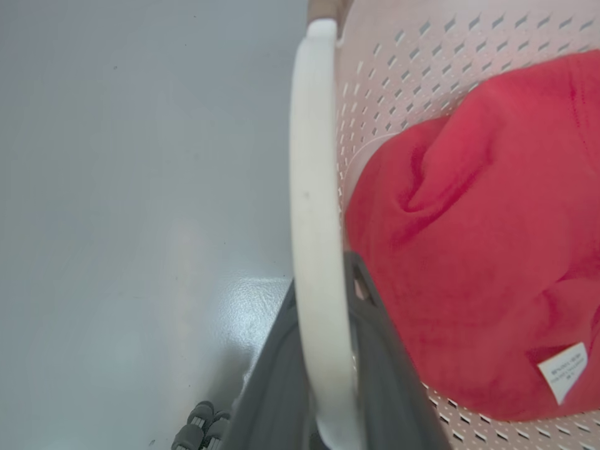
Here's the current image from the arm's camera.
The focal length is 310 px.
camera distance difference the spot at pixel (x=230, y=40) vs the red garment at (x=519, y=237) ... 212 millimeters
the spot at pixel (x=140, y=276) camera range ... 320 millimeters
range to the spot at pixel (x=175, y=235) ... 322 millimeters
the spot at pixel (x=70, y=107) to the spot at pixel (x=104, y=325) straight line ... 229 millimeters
